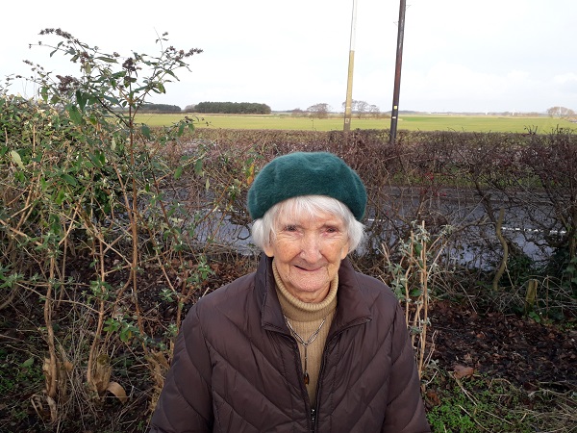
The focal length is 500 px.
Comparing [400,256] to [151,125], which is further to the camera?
[400,256]

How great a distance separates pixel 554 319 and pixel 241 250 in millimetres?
3225

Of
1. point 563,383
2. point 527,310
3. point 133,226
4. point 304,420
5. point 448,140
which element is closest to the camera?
point 304,420

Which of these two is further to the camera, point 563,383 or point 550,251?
point 550,251

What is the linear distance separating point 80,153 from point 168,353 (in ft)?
4.37

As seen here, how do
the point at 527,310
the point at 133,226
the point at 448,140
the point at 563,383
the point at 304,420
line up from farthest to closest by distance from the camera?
the point at 448,140, the point at 527,310, the point at 563,383, the point at 133,226, the point at 304,420

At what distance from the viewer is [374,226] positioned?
5.11m

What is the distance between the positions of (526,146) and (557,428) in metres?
3.42

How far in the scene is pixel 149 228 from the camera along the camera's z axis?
9.48 feet

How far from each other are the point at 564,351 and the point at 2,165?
15.7 ft

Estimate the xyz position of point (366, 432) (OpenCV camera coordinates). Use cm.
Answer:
(28, 76, 176)

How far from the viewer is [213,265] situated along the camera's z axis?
5.17 m

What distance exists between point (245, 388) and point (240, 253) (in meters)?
3.90

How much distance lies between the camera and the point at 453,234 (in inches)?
198

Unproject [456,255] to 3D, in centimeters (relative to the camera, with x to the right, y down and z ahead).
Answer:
(173, 40, 516)

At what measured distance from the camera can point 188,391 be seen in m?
1.73

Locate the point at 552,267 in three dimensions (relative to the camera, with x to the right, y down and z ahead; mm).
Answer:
(2727, 532, 5164)

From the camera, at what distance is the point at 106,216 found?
341cm

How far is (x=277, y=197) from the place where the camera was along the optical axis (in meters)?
1.70

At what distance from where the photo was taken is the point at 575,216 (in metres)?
4.91

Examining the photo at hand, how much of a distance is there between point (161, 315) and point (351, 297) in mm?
2931

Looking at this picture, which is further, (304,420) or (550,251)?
(550,251)

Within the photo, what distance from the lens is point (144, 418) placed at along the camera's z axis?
10.2 ft
